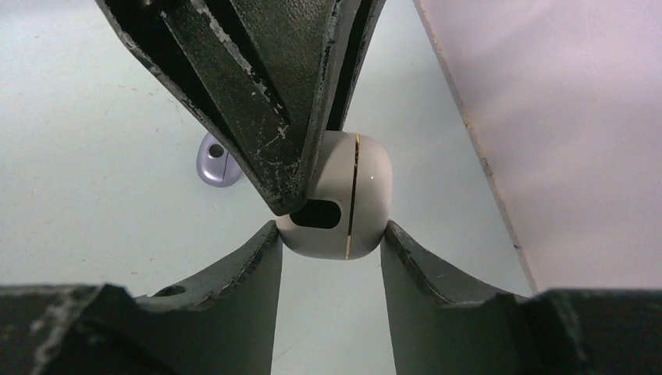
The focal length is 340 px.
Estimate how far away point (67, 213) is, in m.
0.30
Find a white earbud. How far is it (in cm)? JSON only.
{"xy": [334, 230], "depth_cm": 12.6}
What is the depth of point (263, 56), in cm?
8.9
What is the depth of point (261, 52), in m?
0.09
